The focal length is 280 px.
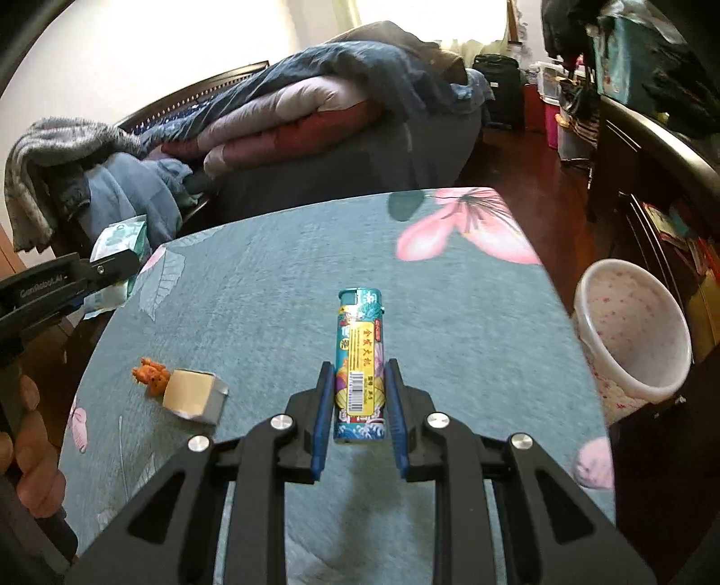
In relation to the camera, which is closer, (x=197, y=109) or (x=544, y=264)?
(x=544, y=264)

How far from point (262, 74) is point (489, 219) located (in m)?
0.626

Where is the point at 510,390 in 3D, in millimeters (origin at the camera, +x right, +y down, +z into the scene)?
(92, 56, 146)

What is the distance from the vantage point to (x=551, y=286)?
0.621ft

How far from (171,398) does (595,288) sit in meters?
0.529

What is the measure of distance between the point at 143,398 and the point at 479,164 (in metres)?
1.871

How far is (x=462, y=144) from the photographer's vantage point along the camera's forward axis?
104.9 cm

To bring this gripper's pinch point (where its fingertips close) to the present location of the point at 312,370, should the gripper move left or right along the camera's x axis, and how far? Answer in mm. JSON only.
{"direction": "left", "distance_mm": 35}

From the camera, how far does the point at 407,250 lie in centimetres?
25.2

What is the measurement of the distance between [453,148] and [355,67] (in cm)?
68.9

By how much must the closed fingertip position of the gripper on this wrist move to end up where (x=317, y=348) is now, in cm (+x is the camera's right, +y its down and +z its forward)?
(-3.4, 0.0, 7.0)

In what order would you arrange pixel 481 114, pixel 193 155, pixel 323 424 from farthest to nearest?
pixel 481 114, pixel 193 155, pixel 323 424

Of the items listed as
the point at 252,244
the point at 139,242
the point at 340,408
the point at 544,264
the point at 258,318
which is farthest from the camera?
the point at 544,264

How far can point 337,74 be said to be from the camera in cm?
39.8

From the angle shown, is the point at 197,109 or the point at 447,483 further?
the point at 197,109

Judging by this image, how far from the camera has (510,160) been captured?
4.894 ft

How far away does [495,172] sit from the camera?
1.409m

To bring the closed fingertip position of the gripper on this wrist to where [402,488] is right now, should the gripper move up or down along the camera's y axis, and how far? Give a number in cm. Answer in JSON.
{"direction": "down", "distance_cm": 6.6}

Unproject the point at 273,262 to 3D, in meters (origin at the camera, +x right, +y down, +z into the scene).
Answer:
(-0.094, -0.039, 0.285)

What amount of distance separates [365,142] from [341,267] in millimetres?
361

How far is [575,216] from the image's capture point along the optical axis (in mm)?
1018

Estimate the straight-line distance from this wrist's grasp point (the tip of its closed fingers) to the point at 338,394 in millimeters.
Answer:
24

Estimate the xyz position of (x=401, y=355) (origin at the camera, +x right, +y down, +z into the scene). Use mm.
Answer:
(27, 38, 181)

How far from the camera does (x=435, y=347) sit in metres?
0.179

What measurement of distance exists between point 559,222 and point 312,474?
1396 mm

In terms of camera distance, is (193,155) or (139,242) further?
(193,155)

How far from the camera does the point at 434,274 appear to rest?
0.225 meters
